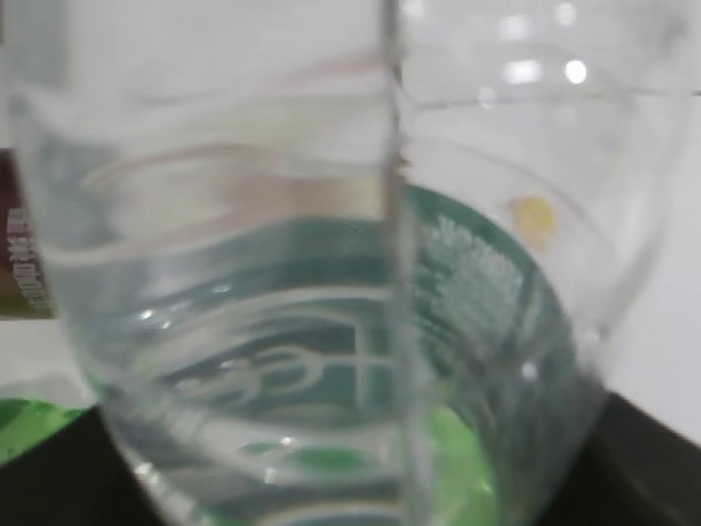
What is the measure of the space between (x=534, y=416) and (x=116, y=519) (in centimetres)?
6.1

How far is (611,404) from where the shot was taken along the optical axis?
8.6 centimetres

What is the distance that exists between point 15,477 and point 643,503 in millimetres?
69

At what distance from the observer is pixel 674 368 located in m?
0.296

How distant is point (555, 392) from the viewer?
0.090 m

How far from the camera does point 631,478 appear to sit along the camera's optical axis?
6.8cm

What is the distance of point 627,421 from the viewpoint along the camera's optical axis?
81 mm

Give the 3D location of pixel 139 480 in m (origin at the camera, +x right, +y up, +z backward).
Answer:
(-0.027, -0.028, -0.081)

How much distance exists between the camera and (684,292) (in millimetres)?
297

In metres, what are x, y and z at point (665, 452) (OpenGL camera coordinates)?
(0.038, -0.023, -0.073)

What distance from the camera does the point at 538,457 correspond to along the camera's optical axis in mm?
95

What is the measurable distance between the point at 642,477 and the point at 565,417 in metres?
0.017

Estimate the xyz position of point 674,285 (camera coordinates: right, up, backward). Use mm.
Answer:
(160, -11, -298)

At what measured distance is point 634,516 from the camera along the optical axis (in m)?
0.064

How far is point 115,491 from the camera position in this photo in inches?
2.89
